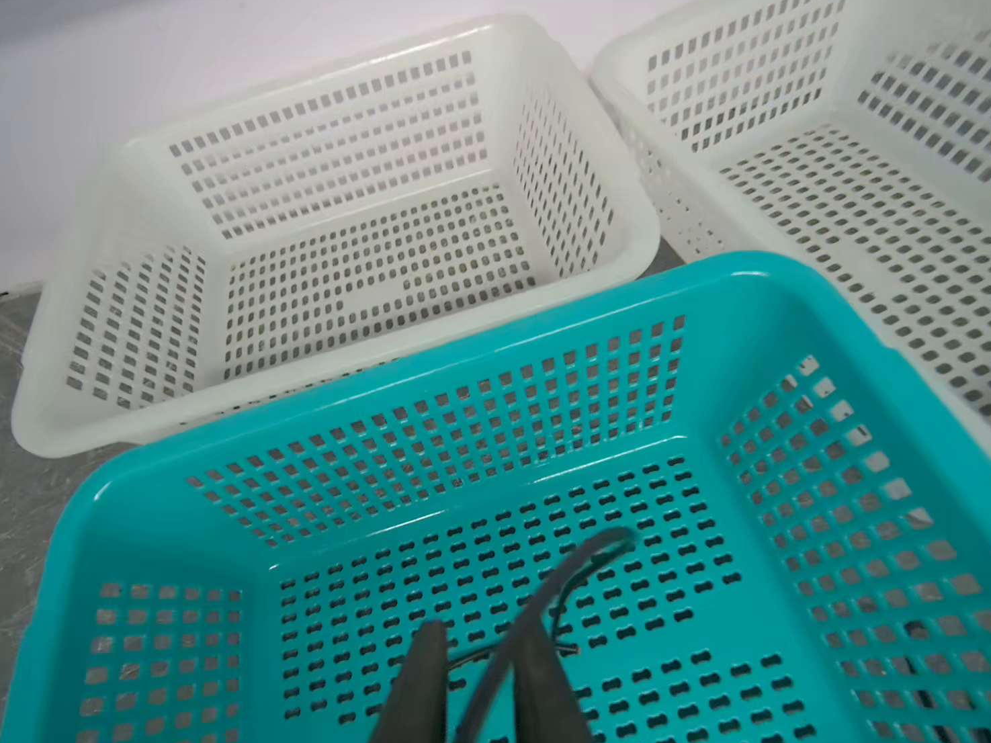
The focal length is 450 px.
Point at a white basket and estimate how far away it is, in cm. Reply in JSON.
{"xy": [406, 197], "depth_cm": 41.2}
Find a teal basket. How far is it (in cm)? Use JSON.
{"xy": [845, 628], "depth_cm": 19.4}
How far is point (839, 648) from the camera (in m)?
0.200
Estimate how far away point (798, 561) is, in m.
0.213
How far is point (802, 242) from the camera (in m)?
0.332
